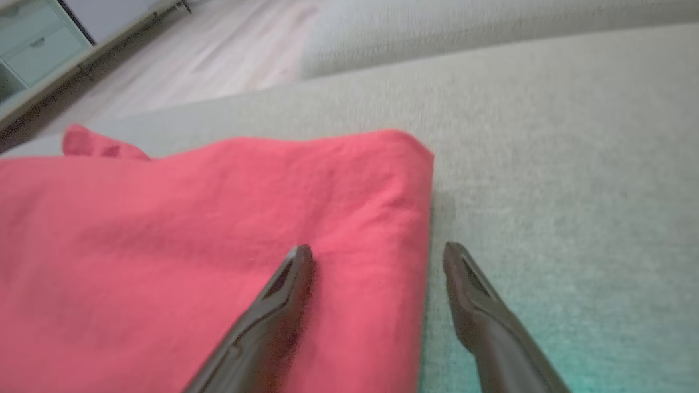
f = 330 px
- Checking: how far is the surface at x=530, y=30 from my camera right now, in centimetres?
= 35.9
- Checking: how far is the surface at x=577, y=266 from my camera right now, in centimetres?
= 10.2
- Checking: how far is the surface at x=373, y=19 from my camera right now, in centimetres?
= 43.3
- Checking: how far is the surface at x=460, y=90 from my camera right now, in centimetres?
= 20.5
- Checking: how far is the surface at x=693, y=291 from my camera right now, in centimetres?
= 8.7
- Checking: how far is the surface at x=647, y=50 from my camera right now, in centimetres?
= 19.4
